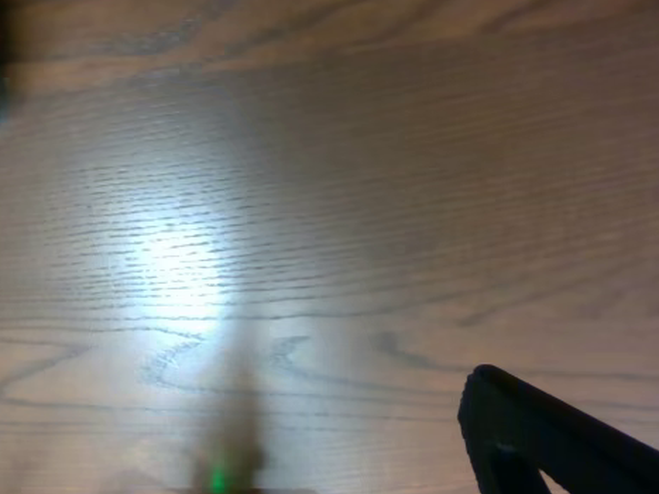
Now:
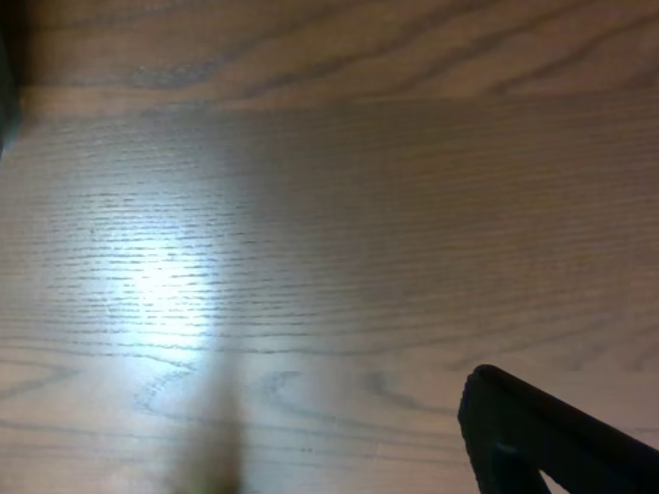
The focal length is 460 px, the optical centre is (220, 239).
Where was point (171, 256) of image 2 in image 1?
[169, 226]
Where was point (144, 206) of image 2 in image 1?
[138, 178]
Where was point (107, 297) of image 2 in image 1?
[111, 272]
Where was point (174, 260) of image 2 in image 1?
[173, 230]
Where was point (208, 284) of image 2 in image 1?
[209, 252]
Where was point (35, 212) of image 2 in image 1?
[32, 191]
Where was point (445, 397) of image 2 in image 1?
[459, 355]
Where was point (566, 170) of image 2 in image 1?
[573, 107]
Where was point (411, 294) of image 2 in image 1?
[416, 249]
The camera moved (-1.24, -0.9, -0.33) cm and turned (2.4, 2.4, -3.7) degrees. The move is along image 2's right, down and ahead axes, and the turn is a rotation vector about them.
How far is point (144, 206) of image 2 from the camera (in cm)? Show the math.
Match in image 1: (138, 178)
Lens distortion: small
With the camera's turn undone = (138, 178) rotated by (-2.4, -2.4, 3.7) degrees = (122, 191)
Disparity in x = 122 - 144 = -22 px
Pixels from centre = 122 - 220 = -98 px
Depth = (focal length * move right - pixels from centre * move ahead) / disparity = (460 * (-1.24) - (-98) * (-0.33)) / (-22) = (-570.4 - 32.34) / (-22) = -602.74 / (-22) = 27.4 cm
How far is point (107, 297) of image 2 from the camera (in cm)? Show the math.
Match in image 1: (111, 272)
Lens distortion: small
With the camera's turn undone = (111, 272) rotated by (-2.4, -2.4, 3.7) degrees = (87, 284)
Disparity in x = 87 - 107 = -20 px
Pixels from centre = 87 - 220 = -133 px
Depth = (focal length * move right - pixels from centre * move ahead) / disparity = (460 * (-1.24) - (-133) * (-0.33)) / (-20) = (-570.4 - 43.89) / (-20) = -614.29 / (-20) = 30.7 cm
